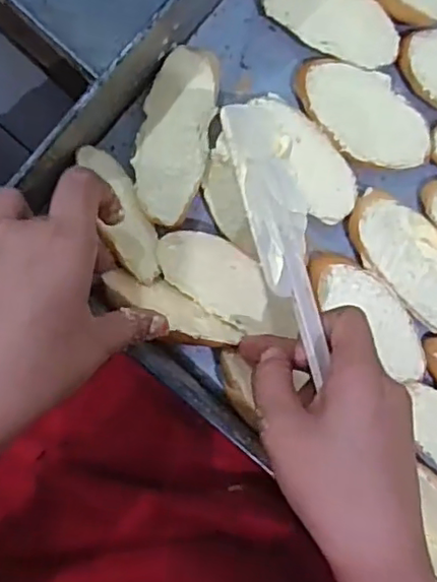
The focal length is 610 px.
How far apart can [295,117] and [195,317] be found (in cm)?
13.3

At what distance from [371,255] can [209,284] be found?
0.326 ft

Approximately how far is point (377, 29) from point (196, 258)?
0.172 m

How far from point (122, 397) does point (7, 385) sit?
20.4 cm

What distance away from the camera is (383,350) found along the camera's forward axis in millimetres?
377

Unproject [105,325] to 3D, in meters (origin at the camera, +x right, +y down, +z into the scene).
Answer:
(-0.054, 0.016, 0.286)

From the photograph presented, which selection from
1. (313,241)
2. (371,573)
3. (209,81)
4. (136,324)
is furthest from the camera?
(313,241)

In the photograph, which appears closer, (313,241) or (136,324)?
(136,324)

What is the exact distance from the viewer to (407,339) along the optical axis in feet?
1.253

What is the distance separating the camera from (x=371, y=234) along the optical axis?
1.228ft

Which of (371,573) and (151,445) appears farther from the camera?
(151,445)

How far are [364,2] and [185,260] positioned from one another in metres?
0.184

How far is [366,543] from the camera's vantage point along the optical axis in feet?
0.871

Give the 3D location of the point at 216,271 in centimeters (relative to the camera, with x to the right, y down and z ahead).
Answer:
(-0.1, -1.1, 36.3)

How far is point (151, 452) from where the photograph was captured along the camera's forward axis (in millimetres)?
413

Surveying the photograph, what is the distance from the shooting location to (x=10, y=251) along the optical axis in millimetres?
251

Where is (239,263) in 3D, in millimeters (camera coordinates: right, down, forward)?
(12, -16, 361)

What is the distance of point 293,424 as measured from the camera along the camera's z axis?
11.17 inches

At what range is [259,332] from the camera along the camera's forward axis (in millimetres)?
369

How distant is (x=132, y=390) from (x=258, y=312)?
120 millimetres

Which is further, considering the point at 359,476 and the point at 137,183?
the point at 137,183

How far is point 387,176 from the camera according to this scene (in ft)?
1.281

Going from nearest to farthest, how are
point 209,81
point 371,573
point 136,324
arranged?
point 371,573, point 136,324, point 209,81
